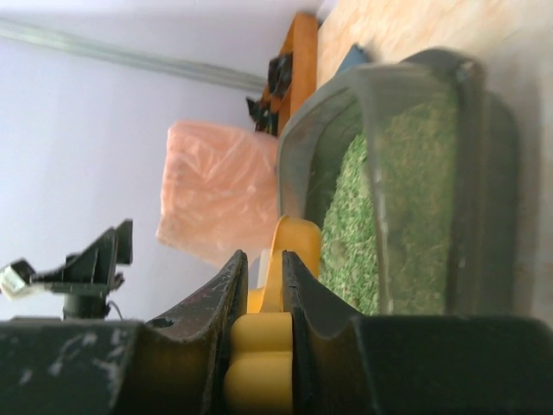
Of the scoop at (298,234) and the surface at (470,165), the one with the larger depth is the scoop at (298,234).
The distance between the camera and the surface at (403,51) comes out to 0.37 meters.
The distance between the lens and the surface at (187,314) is 0.08 meters.
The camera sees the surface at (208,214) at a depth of 0.55 meters.
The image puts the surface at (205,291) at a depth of 0.09 meters.
